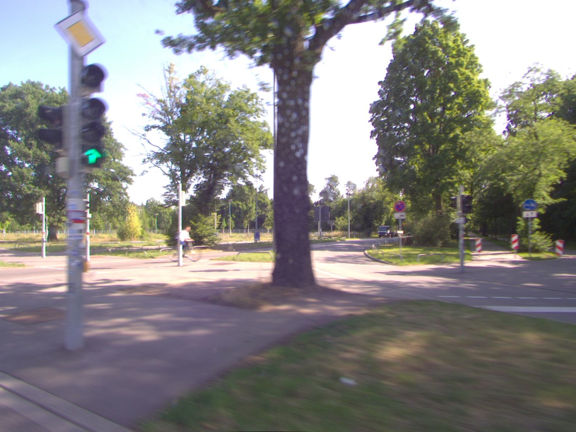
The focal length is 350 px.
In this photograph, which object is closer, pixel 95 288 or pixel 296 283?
pixel 296 283

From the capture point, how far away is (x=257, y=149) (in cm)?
2558

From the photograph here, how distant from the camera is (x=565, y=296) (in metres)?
9.78

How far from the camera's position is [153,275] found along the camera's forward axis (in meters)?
11.2

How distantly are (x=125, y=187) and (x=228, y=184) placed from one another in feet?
104

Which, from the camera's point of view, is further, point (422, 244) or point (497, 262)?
point (422, 244)

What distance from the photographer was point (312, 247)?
8186 millimetres

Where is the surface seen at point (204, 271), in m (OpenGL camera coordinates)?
(-2.98, -1.92, -12.34)

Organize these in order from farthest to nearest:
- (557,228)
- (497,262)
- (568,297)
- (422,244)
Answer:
(557,228)
(422,244)
(497,262)
(568,297)

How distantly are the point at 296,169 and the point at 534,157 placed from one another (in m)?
21.3

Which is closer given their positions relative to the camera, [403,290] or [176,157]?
[403,290]

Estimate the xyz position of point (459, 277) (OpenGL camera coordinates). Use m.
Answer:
(6.44, -2.25, -13.71)

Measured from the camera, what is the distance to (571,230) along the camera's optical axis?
39.3 metres

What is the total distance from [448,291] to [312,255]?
411cm

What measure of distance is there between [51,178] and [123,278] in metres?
46.4

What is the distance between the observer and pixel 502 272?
15029 millimetres

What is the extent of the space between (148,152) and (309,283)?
2348cm

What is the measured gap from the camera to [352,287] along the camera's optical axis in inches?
376

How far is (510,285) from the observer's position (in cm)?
1191

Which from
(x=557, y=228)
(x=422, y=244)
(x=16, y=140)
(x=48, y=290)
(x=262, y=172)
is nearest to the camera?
(x=48, y=290)

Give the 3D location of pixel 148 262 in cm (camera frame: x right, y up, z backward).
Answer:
(-672, -218, -1661)

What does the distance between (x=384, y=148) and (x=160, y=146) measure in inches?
834

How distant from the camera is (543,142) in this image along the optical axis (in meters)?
20.8
